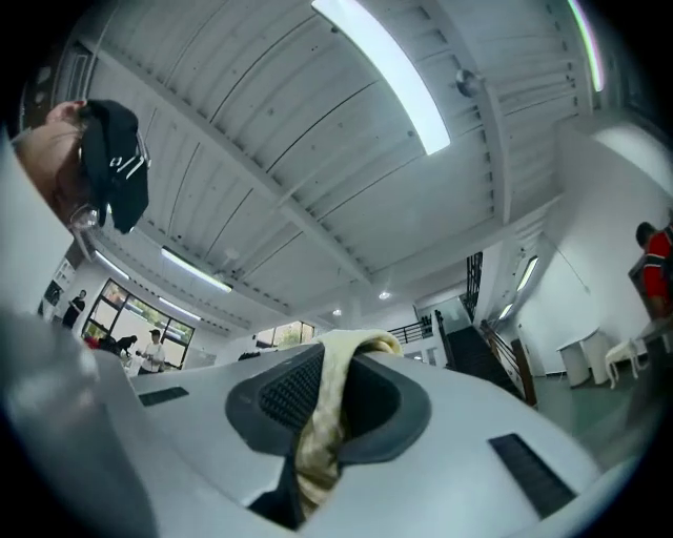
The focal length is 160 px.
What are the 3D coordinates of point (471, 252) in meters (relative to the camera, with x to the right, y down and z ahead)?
(1.720, -0.178, 1.638)

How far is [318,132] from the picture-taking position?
3.493ft

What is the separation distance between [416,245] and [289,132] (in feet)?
6.178

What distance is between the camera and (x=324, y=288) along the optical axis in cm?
269.7

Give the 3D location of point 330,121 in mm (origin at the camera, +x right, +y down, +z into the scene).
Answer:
(-36, -1153, 994)

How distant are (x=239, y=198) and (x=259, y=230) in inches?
17.82

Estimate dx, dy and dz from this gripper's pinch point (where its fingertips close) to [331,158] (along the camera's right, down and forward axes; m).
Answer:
(-0.024, -0.996, 1.111)

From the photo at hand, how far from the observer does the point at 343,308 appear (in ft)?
8.395

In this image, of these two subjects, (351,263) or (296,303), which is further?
(296,303)

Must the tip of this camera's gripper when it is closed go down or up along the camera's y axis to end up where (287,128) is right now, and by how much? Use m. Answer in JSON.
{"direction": "up", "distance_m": 1.185}

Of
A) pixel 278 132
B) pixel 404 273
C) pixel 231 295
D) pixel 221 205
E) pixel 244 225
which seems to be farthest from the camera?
pixel 231 295

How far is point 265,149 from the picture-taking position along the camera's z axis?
1.145m

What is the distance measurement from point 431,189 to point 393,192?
40.5 cm

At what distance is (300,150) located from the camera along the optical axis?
3.851 ft

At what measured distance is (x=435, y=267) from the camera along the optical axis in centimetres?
186.4

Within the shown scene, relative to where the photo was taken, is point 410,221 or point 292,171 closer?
point 292,171

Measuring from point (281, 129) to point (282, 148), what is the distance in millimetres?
163

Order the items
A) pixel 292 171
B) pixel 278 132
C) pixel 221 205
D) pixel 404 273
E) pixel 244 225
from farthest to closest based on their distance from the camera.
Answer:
pixel 404 273
pixel 244 225
pixel 221 205
pixel 292 171
pixel 278 132

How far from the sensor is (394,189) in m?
1.411

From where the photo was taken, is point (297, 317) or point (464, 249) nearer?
point (464, 249)

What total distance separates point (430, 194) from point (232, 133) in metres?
1.972

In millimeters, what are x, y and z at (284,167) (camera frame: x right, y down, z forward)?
(-465, -909, 1277)

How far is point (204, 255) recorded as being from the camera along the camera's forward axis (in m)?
2.093

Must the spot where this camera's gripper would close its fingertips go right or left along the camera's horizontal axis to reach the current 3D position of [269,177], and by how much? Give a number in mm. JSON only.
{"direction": "left", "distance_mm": 609}

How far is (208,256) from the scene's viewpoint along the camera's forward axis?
2.109 meters

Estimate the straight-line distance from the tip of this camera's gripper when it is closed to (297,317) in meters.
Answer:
3.355

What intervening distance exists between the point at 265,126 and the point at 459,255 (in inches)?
97.25
